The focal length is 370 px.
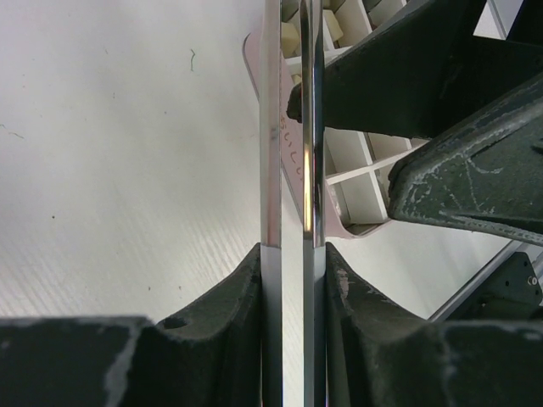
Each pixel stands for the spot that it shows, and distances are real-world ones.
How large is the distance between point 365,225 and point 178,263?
14.8 cm

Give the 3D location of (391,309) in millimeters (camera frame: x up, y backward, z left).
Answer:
(-24, -81, -27)

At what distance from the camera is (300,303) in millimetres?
304

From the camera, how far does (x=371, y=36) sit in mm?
146

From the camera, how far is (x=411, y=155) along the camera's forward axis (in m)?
0.080

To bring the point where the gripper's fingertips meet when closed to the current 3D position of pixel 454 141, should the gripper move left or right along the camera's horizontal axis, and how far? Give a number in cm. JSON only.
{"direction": "right", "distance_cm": 3.0}

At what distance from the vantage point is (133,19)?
0.884 feet

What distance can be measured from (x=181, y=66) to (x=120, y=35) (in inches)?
1.77

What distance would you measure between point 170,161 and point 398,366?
0.822ft

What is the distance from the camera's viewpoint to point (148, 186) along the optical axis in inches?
10.50

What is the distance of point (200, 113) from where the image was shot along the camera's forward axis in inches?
11.15

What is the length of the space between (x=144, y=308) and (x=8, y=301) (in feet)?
0.256

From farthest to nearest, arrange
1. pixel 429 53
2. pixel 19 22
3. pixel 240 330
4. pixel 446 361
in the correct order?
1. pixel 19 22
2. pixel 429 53
3. pixel 240 330
4. pixel 446 361

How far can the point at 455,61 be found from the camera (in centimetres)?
15.6

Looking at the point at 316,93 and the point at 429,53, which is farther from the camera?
the point at 429,53

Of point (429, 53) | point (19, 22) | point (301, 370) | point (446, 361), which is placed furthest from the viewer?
point (301, 370)

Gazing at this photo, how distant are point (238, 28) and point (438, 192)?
267mm

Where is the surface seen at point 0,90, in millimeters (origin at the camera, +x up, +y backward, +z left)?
(70, -238, 167)

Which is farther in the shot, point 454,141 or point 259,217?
point 259,217

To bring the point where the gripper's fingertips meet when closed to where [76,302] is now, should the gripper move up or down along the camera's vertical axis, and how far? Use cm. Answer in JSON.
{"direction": "down", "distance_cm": 4.5}

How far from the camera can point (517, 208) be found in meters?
0.088

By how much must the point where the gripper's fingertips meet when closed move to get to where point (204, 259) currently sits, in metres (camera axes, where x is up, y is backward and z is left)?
(-0.023, -0.129, 0.059)

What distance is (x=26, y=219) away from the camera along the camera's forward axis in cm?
23.9

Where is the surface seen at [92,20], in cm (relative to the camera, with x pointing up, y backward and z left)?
(12.5, -25.9, 12.2)

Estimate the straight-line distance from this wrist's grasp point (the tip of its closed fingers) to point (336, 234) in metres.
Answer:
0.129

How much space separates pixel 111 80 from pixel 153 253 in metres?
0.124
